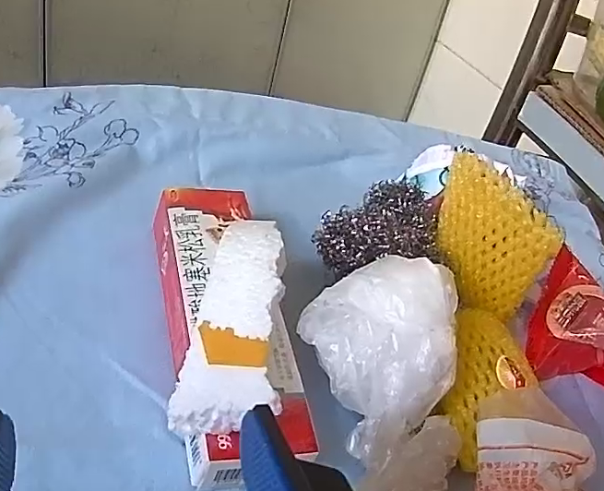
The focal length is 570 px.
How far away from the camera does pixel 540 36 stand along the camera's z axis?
506mm

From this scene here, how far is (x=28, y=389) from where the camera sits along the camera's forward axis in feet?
0.628

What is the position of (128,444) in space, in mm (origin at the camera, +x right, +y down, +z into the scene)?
(-60, 72, 190)

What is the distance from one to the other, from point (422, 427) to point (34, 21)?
2.376ft

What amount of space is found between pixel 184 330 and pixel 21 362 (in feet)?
0.217

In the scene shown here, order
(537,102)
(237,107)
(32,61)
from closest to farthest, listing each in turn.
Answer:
(237,107) < (537,102) < (32,61)

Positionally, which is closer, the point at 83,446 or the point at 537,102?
the point at 83,446

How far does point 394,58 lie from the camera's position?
1.088 m

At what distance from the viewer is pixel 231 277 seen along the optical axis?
21.1 centimetres

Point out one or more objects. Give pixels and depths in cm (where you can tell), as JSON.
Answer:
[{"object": "crumpled clear bag", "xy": [385, 336]}, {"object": "red box", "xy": [179, 283], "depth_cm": 22.4}, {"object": "steel scourer", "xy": [376, 225], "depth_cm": 25.6}]

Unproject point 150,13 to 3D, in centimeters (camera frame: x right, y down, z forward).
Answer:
(-20.3, -34.2, 76.3)

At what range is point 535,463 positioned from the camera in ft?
0.567

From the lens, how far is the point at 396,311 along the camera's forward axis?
0.674ft

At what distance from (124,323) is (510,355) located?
0.570ft

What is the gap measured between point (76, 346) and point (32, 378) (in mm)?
23

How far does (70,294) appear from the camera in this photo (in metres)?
0.229

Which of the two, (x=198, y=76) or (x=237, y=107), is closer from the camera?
(x=237, y=107)

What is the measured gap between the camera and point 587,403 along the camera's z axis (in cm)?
28.2
